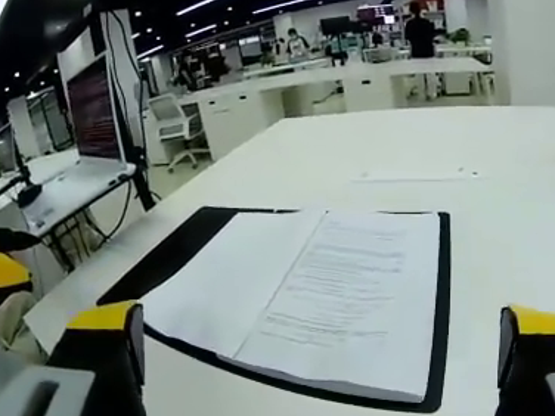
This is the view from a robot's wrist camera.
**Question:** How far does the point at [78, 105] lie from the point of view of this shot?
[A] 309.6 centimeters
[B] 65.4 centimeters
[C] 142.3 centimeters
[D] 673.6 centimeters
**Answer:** B

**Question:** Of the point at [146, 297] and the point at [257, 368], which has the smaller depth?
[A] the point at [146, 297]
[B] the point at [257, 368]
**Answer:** B

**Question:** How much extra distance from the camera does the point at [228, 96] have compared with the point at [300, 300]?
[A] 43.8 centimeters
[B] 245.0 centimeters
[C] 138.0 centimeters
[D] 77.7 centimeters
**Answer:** B

